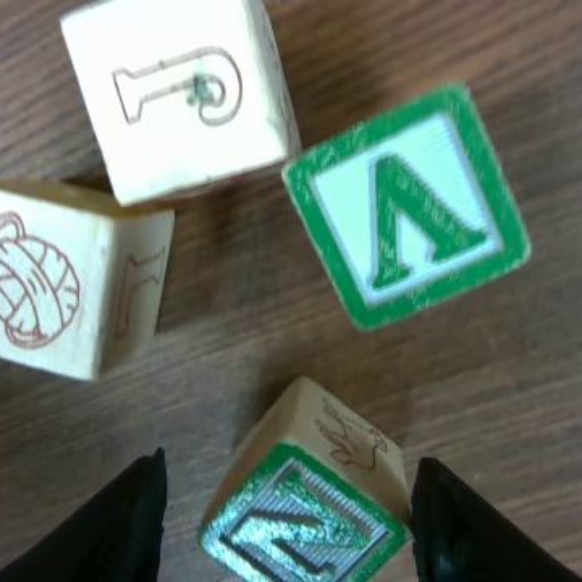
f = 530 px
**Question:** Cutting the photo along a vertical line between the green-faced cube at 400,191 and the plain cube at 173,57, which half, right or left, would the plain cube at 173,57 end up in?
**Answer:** left

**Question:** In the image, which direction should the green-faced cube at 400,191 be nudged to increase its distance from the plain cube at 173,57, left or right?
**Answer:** right

